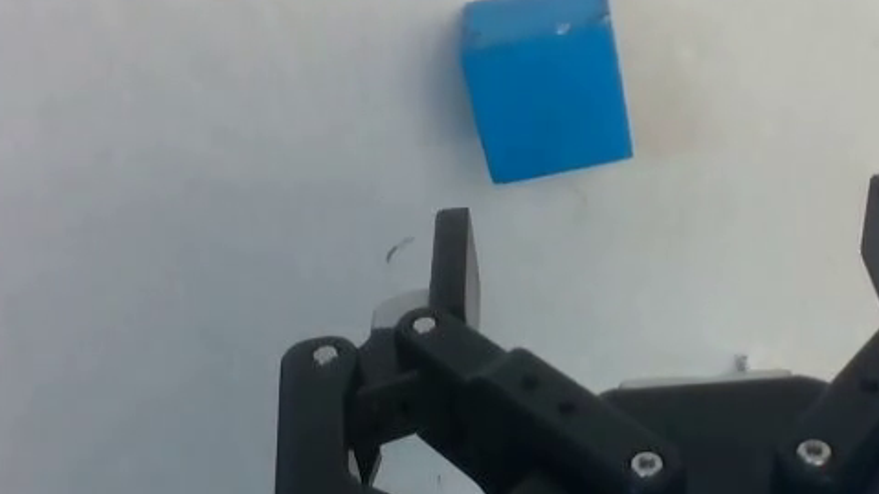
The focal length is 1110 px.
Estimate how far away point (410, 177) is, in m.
0.442
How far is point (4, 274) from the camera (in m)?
0.472
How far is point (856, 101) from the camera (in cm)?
42.1
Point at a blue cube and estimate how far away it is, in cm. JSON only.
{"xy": [545, 78], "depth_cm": 36.2}
